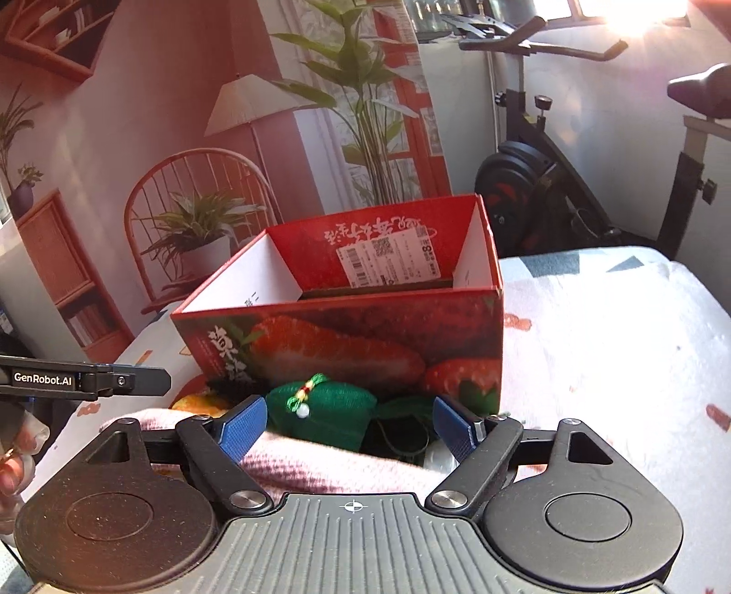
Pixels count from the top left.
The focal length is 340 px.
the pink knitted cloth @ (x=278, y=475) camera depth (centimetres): 16.3
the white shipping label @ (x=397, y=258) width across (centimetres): 7.0
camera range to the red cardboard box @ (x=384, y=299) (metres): 0.232
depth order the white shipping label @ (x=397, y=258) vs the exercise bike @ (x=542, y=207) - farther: exercise bike
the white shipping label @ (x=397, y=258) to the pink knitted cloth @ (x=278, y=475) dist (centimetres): 34.8
